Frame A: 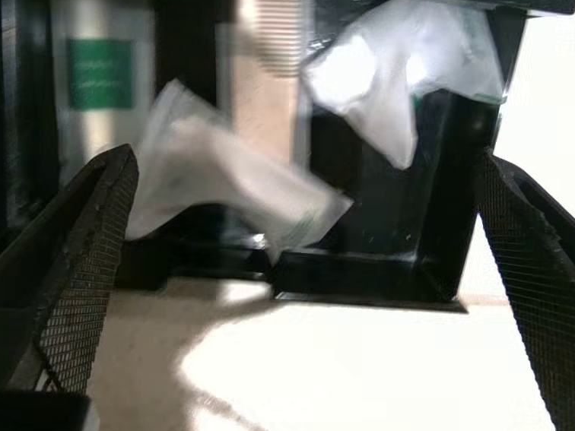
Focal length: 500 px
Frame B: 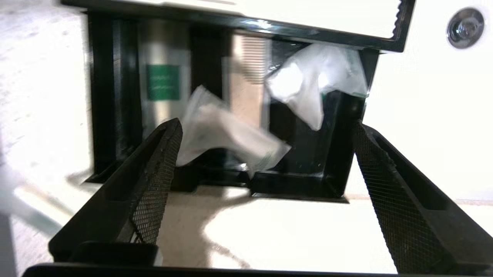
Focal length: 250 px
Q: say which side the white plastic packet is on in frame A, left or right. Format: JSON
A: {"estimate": "right"}
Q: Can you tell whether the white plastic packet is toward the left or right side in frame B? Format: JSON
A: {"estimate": "right"}
